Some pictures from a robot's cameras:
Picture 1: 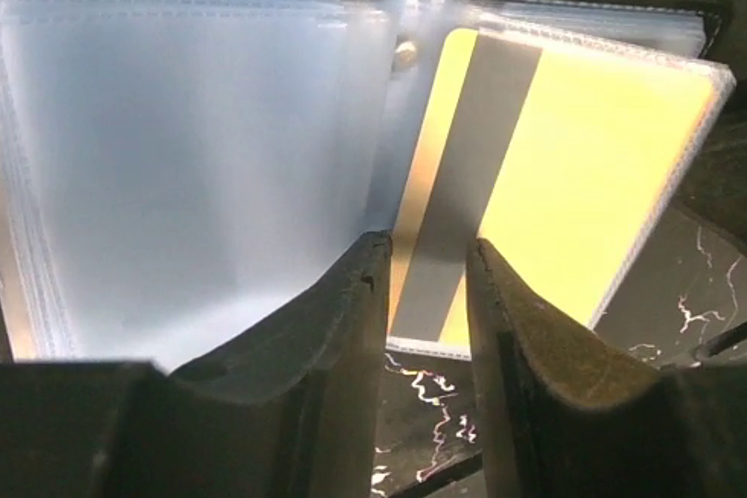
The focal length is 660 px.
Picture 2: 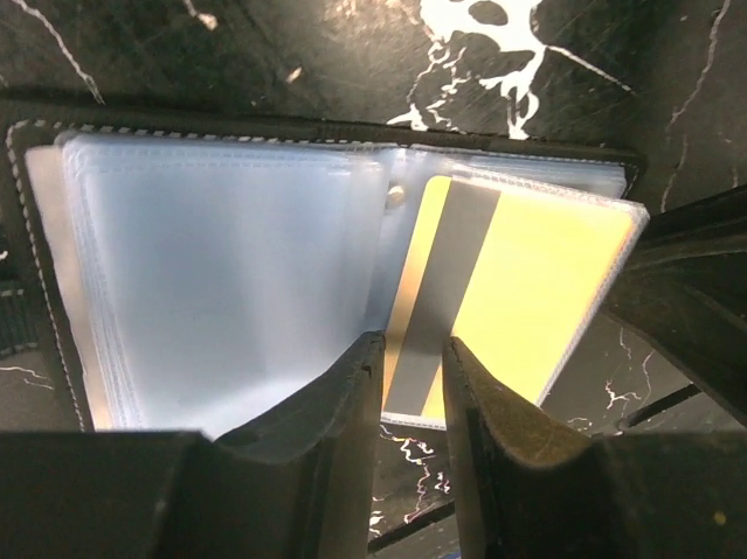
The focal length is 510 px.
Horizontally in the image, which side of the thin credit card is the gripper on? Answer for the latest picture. left
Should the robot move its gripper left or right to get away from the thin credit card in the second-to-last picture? left
